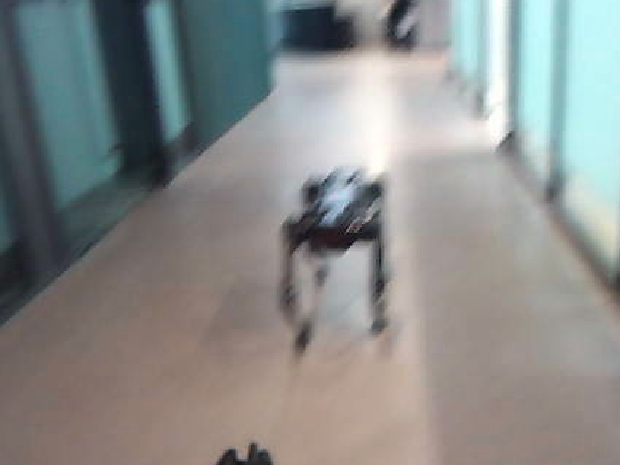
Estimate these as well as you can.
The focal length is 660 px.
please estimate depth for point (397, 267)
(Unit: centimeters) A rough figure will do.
283 cm
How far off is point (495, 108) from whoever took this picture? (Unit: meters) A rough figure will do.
4.89 m
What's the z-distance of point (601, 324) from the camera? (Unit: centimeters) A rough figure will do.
227 cm
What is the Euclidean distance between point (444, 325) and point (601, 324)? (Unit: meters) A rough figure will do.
0.53 m
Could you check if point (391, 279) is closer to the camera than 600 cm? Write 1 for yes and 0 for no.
1
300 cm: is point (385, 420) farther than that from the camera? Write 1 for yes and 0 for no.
0
